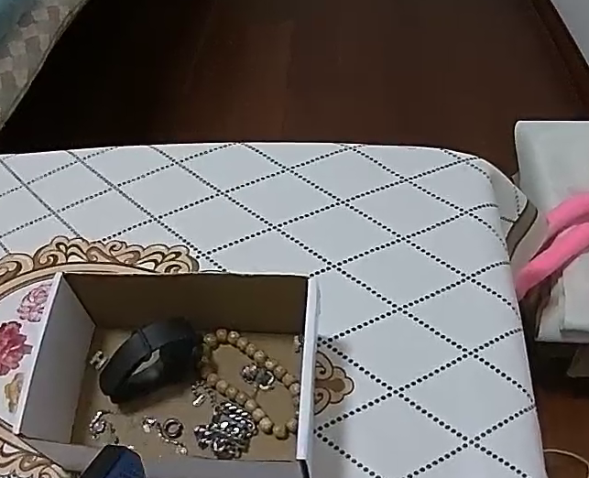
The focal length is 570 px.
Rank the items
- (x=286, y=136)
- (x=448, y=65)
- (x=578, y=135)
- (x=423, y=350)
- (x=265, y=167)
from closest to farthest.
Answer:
(x=423, y=350)
(x=265, y=167)
(x=578, y=135)
(x=286, y=136)
(x=448, y=65)

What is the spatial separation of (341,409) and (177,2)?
1.557m

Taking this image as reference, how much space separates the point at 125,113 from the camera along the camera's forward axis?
4.210ft

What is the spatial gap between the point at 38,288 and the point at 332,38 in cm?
119.0

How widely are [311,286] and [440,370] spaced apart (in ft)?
0.376

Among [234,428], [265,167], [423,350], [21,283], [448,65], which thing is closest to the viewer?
[234,428]

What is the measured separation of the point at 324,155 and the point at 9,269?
30.4cm

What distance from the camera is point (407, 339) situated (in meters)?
0.396

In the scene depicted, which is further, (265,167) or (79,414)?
(265,167)

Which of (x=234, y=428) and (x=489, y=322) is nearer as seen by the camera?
(x=234, y=428)

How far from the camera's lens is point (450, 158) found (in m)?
0.509

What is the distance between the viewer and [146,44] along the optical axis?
1466mm

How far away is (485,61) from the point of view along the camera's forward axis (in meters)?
1.366

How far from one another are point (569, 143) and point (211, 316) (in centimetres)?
71.7

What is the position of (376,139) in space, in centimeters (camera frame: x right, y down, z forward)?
(17.0, -21.3, 118.8)

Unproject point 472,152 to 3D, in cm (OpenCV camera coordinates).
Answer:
(37.4, -19.0, 115.7)

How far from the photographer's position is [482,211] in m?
0.467

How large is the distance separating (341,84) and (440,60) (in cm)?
27.7

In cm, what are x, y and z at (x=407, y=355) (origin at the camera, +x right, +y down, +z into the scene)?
(7.9, 8.2, 38.8)

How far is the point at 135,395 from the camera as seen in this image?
37.5 cm

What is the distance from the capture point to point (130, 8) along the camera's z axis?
1.609m

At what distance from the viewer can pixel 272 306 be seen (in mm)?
377

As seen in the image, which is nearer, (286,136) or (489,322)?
(489,322)
